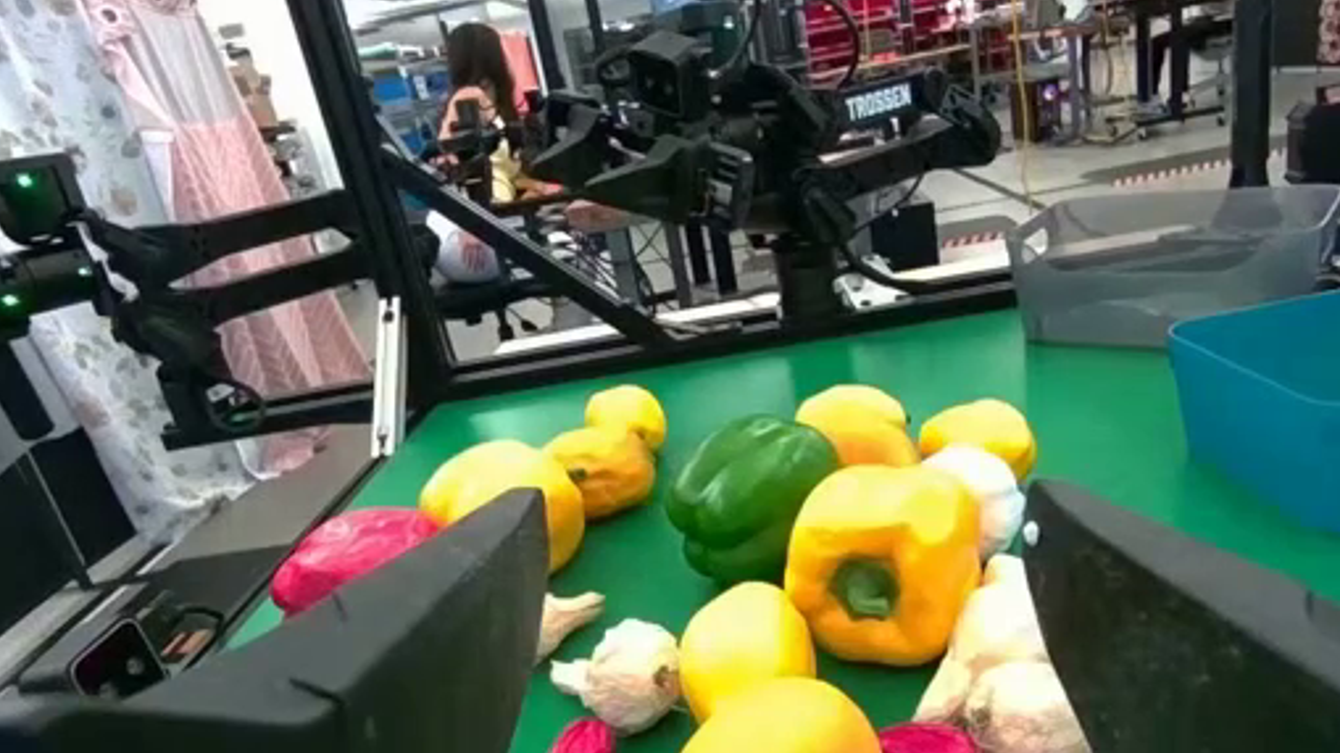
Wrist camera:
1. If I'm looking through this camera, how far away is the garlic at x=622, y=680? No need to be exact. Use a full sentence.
From the viewpoint of this photo, the garlic at x=622, y=680 is 13 inches away.
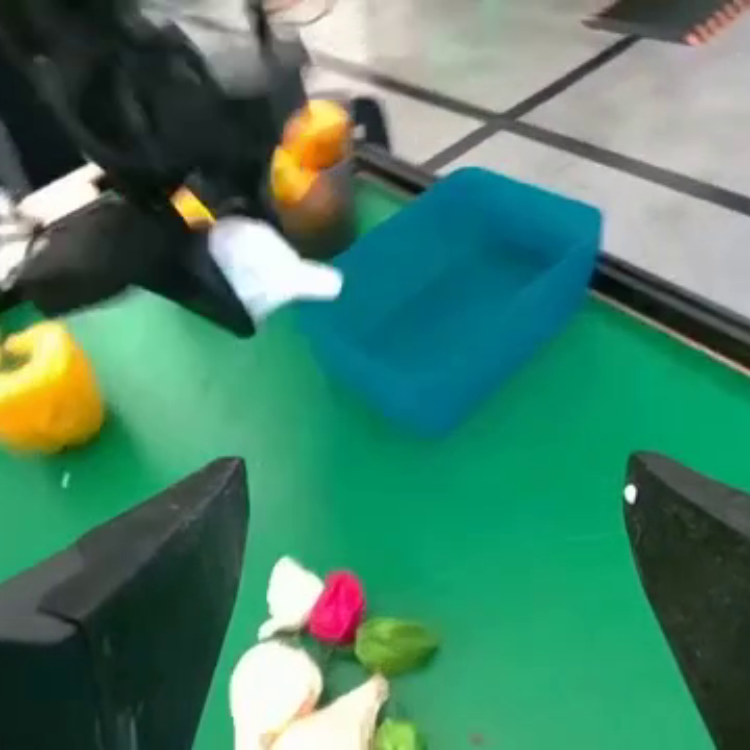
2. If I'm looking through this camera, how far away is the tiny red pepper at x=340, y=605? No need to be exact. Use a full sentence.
From the viewpoint of this photo, the tiny red pepper at x=340, y=605 is 13 inches away.
